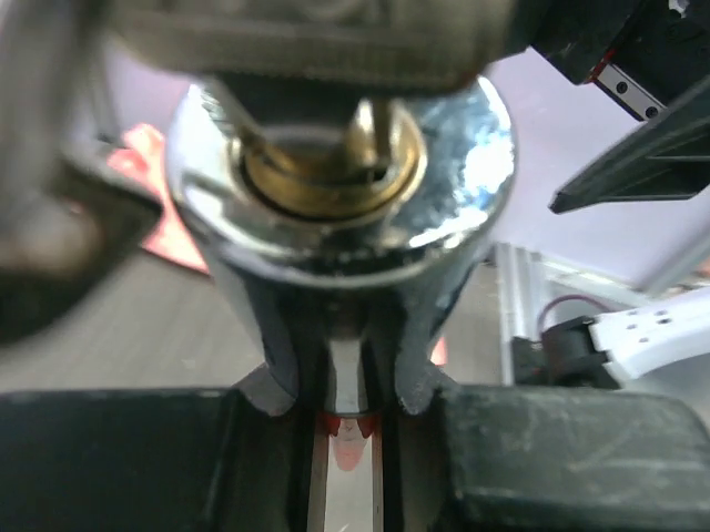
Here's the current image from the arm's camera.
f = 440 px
Question: I'd like the distance from the camera to the spot at (667, 133). Reply in plain English.
Answer: Measured from the camera, the spot at (667, 133) is 16.1 centimetres away.

Question: I'd like the distance from the camera to the spot at (98, 123). Reply in plain English.
Answer: Measured from the camera, the spot at (98, 123) is 74.7 centimetres away.

Question: I'd like the distance from the camera to the spot at (251, 345). Reply in plain English.
Answer: Measured from the camera, the spot at (251, 345) is 54.4 centimetres away.

Question: I'd like the distance from the camera to the spot at (496, 377). Reply in plain English.
Answer: Measured from the camera, the spot at (496, 377) is 60.0 centimetres away.

Question: I'd like the distance from the camera to the spot at (394, 200). Reply in plain English.
Answer: Measured from the camera, the spot at (394, 200) is 4.5 centimetres away.

Question: I'd like the distance from the camera to the spot at (155, 318). Reply in plain English.
Answer: Measured from the camera, the spot at (155, 318) is 53.8 centimetres away.

Question: What depth would a depth sensor at the camera report for the spot at (672, 444)? Reply in plain English.
Answer: The spot at (672, 444) is at a depth of 3.2 centimetres.

